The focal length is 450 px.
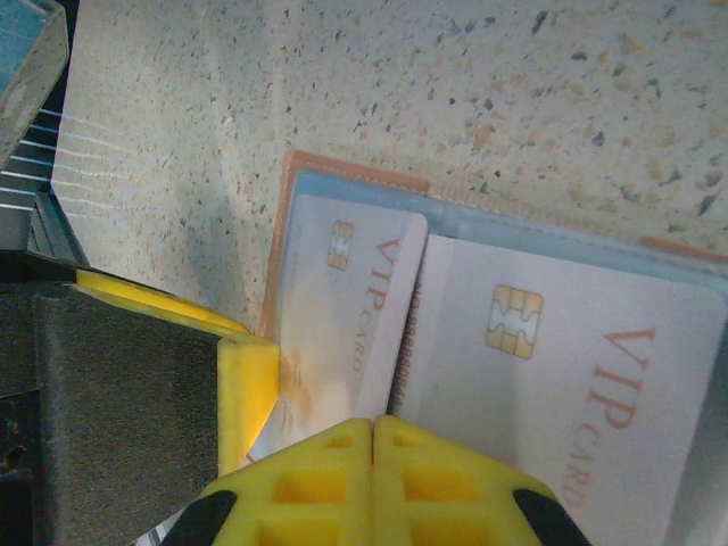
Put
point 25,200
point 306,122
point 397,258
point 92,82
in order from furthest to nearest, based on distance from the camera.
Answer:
1. point 25,200
2. point 92,82
3. point 306,122
4. point 397,258

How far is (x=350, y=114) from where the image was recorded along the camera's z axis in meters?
0.128

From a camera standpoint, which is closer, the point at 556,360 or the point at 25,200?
the point at 556,360

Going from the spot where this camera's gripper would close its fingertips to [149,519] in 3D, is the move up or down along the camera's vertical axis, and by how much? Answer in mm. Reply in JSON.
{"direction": "down", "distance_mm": 20}

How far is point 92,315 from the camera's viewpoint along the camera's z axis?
8.9cm

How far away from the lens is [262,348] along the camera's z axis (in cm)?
12.1

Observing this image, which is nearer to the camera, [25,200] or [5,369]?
[5,369]

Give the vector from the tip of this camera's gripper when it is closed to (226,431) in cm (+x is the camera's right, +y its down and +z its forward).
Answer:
(-3.5, 0.3, 1.5)

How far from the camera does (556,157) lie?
0.086 metres

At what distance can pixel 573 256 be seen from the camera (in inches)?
3.15

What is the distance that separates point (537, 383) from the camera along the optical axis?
0.079 meters

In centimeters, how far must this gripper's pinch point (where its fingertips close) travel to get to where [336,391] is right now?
2.3

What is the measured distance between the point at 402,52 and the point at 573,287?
0.250 ft

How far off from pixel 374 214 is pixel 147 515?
0.086 meters

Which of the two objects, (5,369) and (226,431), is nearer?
(5,369)

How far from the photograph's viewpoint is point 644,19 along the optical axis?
0.249ft

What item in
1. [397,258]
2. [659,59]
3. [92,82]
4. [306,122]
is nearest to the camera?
[659,59]

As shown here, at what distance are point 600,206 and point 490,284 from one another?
2.4 cm

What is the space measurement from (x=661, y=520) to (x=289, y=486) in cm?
5.7

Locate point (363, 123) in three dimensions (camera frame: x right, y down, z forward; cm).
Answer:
(-0.1, -4.3, 12.4)

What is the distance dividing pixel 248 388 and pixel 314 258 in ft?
0.125

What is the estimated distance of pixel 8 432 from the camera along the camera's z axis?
8.6 cm

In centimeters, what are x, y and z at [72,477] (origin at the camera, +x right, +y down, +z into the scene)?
(-6.0, 4.1, 9.0)

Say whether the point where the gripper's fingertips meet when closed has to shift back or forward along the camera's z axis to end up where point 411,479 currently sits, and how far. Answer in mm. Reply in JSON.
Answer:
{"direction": "back", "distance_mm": 23}

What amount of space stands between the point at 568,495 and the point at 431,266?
0.160 ft

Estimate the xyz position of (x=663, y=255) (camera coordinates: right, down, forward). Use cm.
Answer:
(4.9, -0.4, 7.2)

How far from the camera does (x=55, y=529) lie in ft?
0.293
